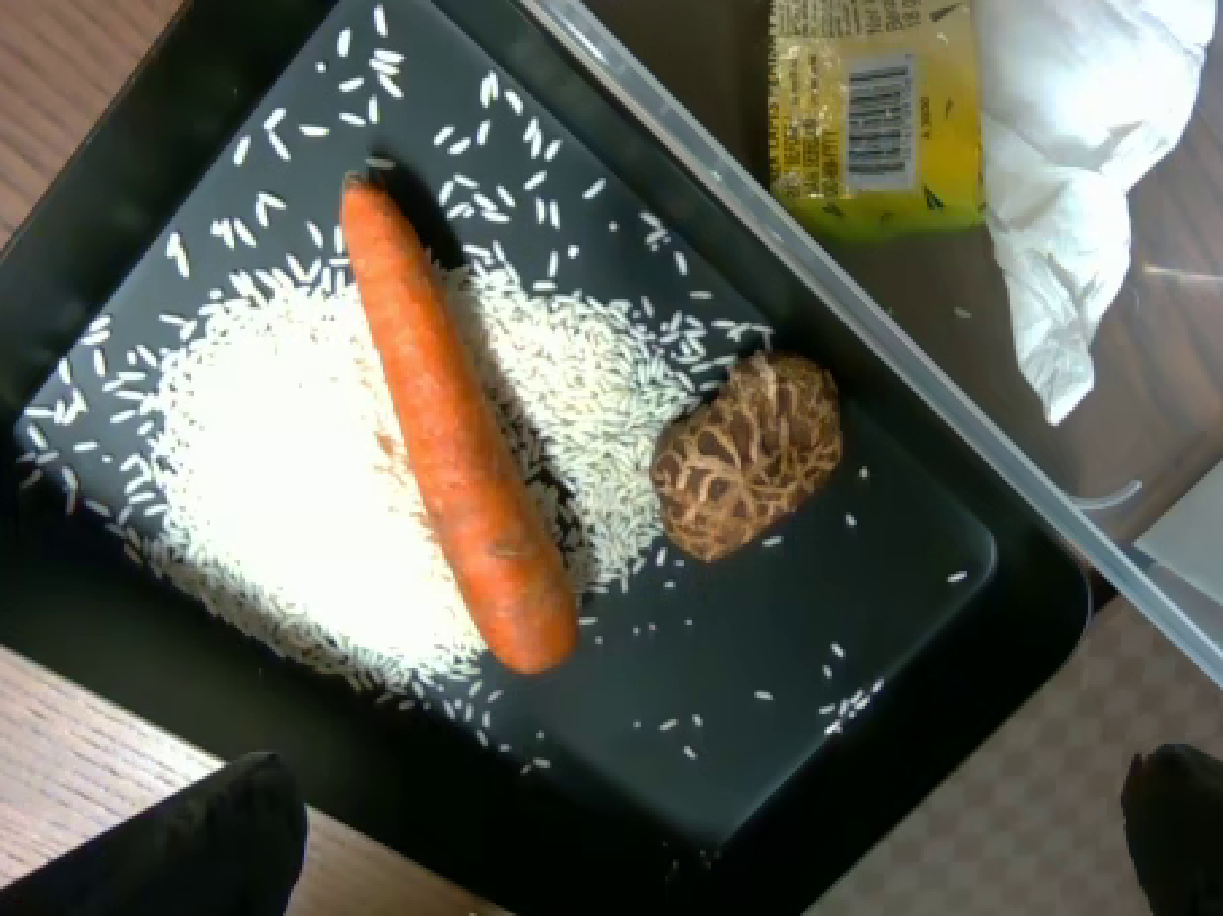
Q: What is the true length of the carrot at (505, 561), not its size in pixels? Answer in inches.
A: 5.2 in
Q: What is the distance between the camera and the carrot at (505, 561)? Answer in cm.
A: 23.0 cm
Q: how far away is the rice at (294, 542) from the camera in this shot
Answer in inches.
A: 9.7 in
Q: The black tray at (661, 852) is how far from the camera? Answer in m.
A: 0.309 m
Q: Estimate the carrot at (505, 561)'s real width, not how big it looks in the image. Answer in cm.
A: 2.3 cm
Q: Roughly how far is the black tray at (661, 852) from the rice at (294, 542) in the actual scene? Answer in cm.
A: 16.4 cm
